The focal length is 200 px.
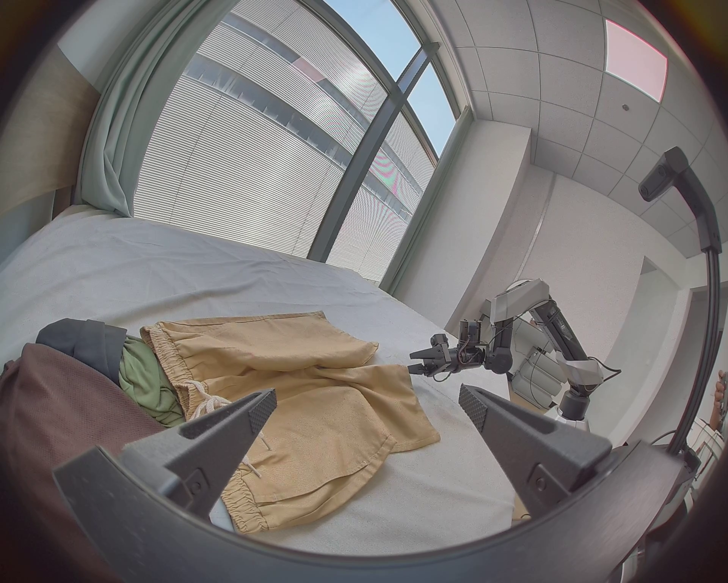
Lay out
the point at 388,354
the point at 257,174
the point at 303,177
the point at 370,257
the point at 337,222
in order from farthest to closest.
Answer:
the point at 370,257 > the point at 337,222 > the point at 303,177 > the point at 257,174 > the point at 388,354

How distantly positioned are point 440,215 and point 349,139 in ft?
4.42

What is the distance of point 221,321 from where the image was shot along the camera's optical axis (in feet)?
1.14

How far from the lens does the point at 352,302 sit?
926 mm

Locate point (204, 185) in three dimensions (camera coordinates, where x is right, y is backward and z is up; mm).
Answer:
(-830, -771, 556)

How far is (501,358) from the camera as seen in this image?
1.296 ft

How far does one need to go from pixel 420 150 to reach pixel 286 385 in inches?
98.37

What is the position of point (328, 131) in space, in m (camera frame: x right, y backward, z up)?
(-0.251, -1.142, 1.134)

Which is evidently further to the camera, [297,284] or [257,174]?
[257,174]

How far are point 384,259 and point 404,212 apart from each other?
1.940 feet

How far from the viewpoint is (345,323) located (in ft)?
2.19

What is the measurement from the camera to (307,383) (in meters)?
0.31

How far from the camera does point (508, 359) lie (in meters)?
0.39

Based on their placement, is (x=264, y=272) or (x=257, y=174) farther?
(x=257, y=174)

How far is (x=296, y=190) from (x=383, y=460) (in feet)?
4.74

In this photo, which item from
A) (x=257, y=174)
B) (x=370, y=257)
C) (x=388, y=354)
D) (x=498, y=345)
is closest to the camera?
(x=498, y=345)

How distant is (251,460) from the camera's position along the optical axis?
15.6 cm

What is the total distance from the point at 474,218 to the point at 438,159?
37.23 inches

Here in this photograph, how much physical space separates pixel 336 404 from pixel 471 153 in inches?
111.52

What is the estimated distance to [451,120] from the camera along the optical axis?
1965 millimetres

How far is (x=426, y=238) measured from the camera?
222.0 cm

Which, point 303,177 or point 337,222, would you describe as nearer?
point 303,177

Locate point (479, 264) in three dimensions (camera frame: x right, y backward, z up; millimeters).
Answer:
(1264, -1950, 298)
